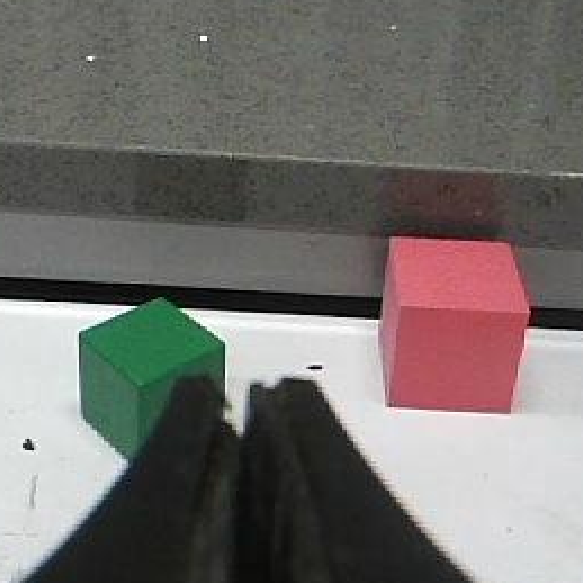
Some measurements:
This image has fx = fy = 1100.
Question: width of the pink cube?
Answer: 66 millimetres

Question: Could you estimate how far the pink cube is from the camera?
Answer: 502 millimetres

